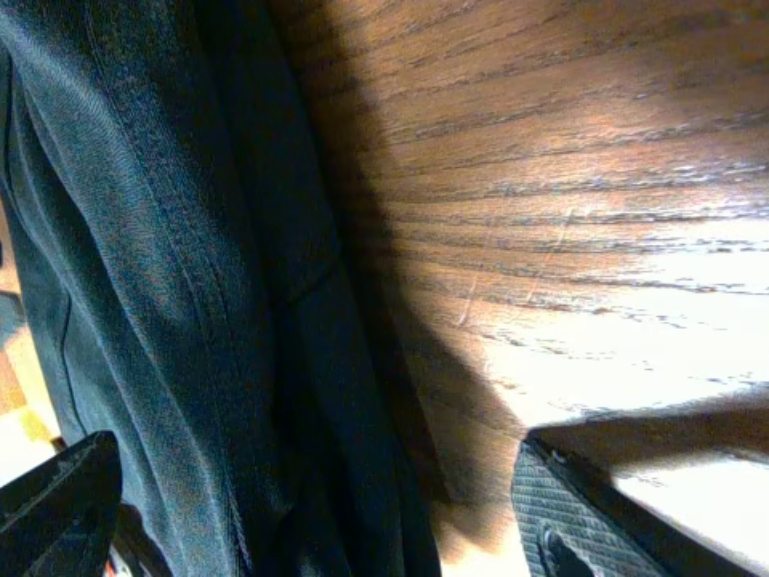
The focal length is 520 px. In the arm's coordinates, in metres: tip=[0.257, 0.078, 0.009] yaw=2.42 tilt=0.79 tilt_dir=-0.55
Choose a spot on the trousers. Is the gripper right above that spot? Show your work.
Trousers: pixel (170, 289)
Going straight down, the gripper lands at: (419, 398)
Error right in the picture ≈ -0.038 m
Error up in the picture ≈ 0.025 m
Picture right, in the arm's axes = (cos(yaw), sin(yaw)) = (cos(2.42), sin(2.42)) = (-0.751, 0.661)
Picture up, in the arm's axes = (-sin(yaw), cos(yaw)) = (-0.661, -0.751)
Move = error right * picture right + error up * picture up = -0.038 * (-0.751, 0.661) + 0.025 * (-0.661, -0.751) = (0.012, -0.044) m
New position = tip + move = (0.257, 0.078) + (0.012, -0.044) = (0.269, 0.034) m
Length of the move = sqrt(0.012^2 + (-0.044)^2) = 0.046 m
Lined up (within 0.02 m)? 0.046 >= 0.02, so no
